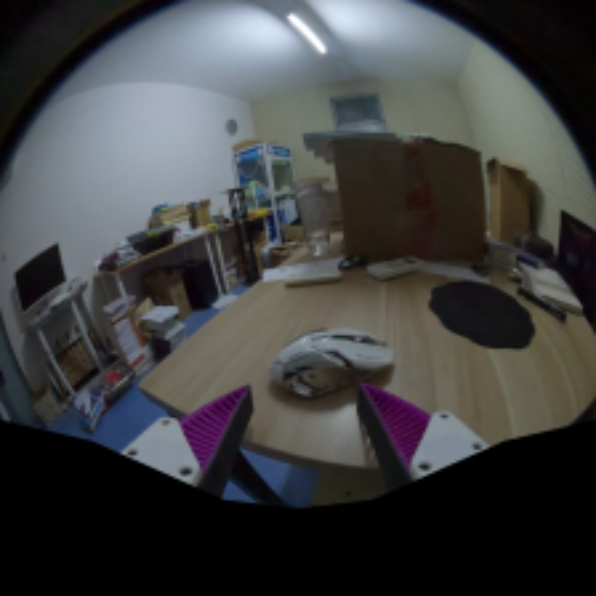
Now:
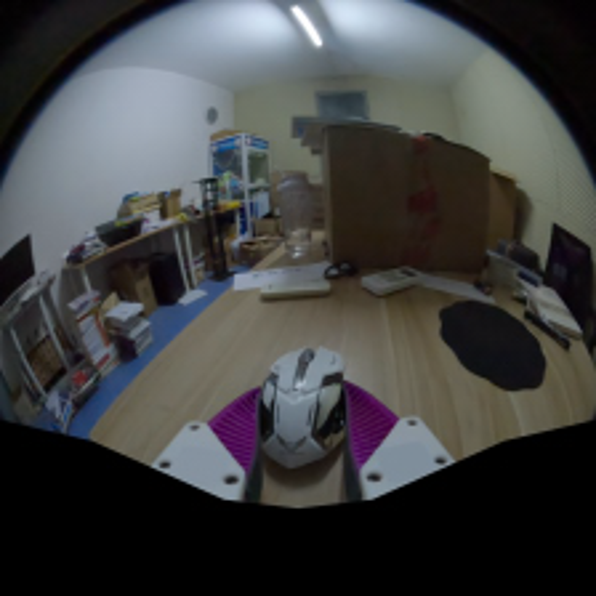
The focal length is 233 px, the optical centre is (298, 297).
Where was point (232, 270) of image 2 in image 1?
[263, 275]
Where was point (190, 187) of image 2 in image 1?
[217, 197]
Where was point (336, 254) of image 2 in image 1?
[348, 249]
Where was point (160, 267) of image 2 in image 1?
[194, 273]
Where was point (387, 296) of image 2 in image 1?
[388, 280]
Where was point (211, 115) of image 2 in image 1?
[231, 127]
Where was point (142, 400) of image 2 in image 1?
[188, 356]
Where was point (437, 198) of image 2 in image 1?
[432, 194]
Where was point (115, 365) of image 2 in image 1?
[150, 365]
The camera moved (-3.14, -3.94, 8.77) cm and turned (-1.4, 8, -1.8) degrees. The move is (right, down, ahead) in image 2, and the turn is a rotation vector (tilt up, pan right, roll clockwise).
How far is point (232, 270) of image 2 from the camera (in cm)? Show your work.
Same point in image 1: (263, 275)
Lens distortion: small
Without the rotation = (263, 275) rotated by (1.4, -8, 1.8) degrees = (229, 267)
Disparity in x = 229 − 232 = -3 px, too small to triangulate
Depth by eye ≈ 269.1 cm
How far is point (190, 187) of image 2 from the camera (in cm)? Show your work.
Same point in image 1: (217, 197)
Lens distortion: too large to triangulate
Depth by eye ≈ 267.1 cm
